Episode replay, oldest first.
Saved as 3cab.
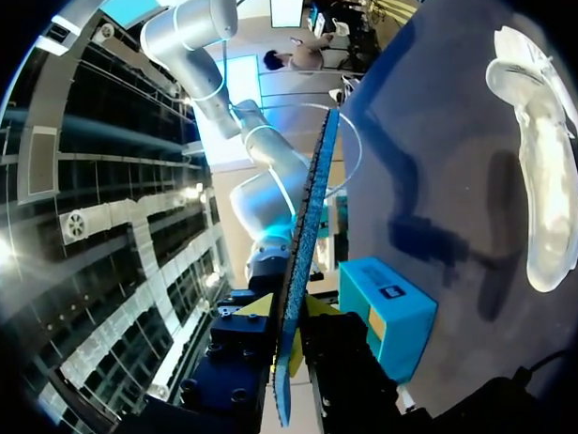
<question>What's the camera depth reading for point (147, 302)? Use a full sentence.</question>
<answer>Along the camera's viewing axis, point (147, 302) is 354cm out.</answer>
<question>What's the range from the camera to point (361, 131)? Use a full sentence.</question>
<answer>In camera coordinates, point (361, 131) has a depth of 66cm.</answer>
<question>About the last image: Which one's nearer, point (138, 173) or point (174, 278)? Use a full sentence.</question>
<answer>Of point (138, 173) and point (174, 278), nearest the camera position is point (138, 173).</answer>
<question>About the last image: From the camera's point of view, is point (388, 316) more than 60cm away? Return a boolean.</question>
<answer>False</answer>
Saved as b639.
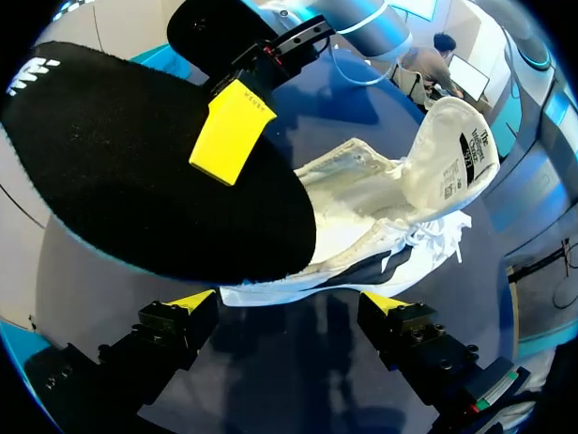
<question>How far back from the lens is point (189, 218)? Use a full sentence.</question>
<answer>Relative to the camera, point (189, 218) sits at a depth of 6cm.</answer>
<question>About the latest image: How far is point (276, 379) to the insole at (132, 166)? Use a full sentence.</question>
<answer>The straight-line distance between point (276, 379) and the insole at (132, 166) is 19cm.</answer>
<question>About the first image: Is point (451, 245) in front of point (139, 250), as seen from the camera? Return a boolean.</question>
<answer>True</answer>
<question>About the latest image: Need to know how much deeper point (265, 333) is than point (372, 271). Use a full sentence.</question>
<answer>Behind point (372, 271), at a greater camera distance, sits point (265, 333), by 3cm.</answer>
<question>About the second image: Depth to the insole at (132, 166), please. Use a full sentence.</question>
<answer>From where the picture was taken, the insole at (132, 166) is about 4cm away.</answer>
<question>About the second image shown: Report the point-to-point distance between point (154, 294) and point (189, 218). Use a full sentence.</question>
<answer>Measured in 3D, the distance from point (154, 294) to point (189, 218) is 18cm.</answer>
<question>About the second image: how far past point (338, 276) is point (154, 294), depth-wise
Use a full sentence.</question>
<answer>The depth of point (154, 294) minus the depth of point (338, 276) comes out to 4cm.</answer>
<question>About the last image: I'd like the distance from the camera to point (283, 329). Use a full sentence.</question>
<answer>Point (283, 329) appears at a camera distance of 16cm.</answer>
